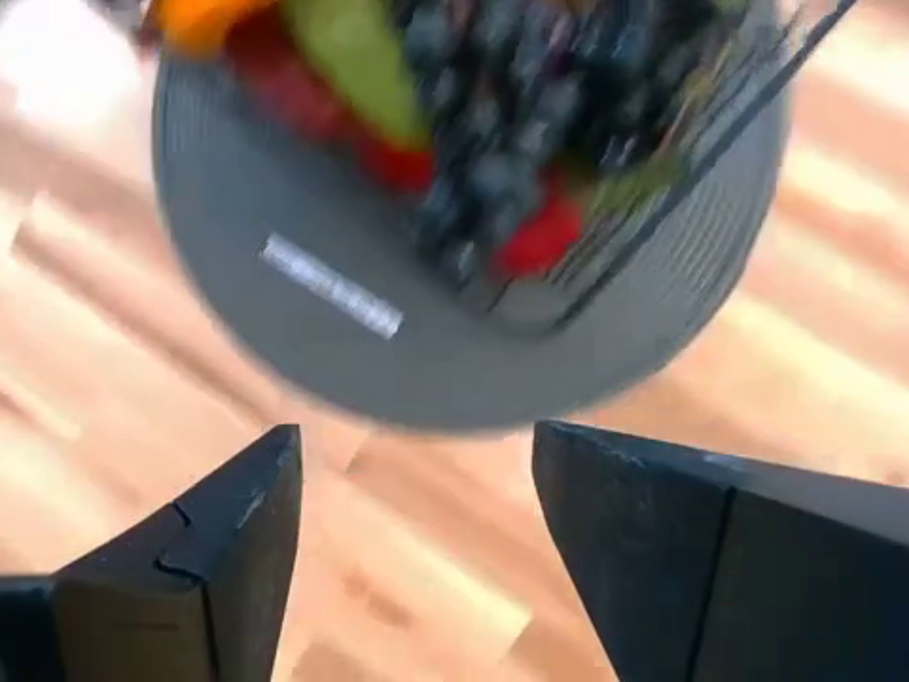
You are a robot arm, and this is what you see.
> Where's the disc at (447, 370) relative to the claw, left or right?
right
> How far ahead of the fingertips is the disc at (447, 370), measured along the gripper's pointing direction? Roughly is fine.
0.25 metres
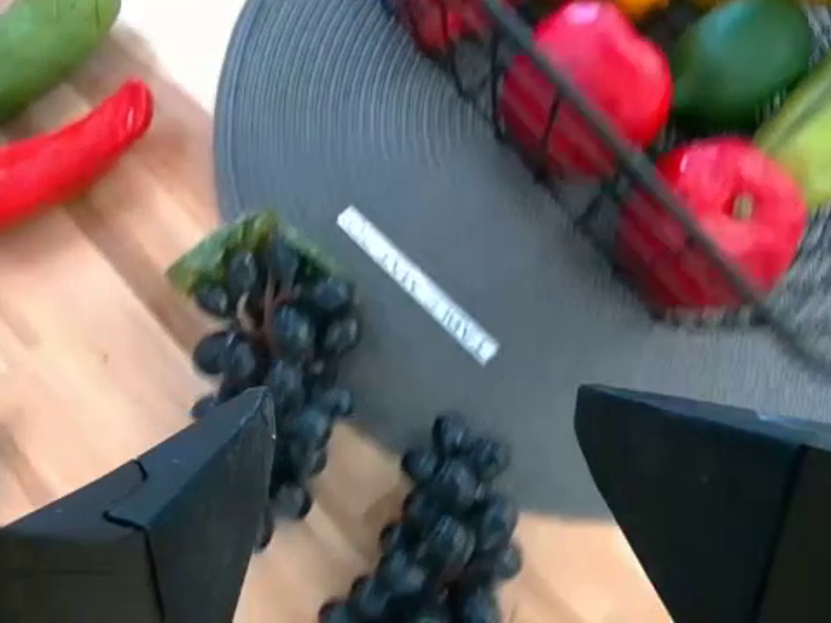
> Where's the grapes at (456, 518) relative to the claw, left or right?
right
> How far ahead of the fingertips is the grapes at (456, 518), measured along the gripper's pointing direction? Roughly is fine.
0.07 metres
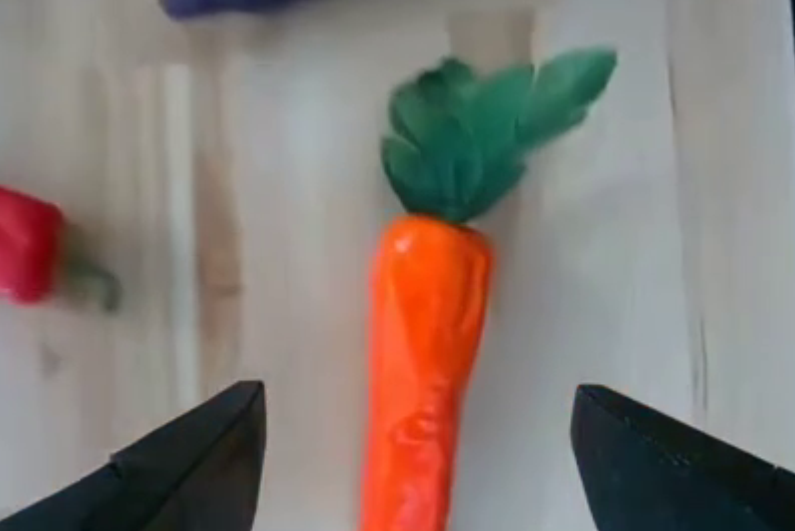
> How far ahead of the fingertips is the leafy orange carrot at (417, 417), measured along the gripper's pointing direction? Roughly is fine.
0.08 metres
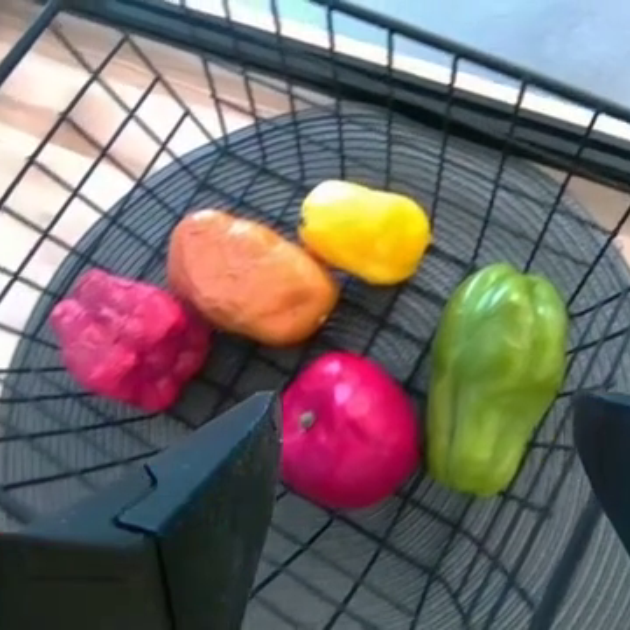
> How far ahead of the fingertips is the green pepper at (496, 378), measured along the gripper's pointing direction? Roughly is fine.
0.12 metres
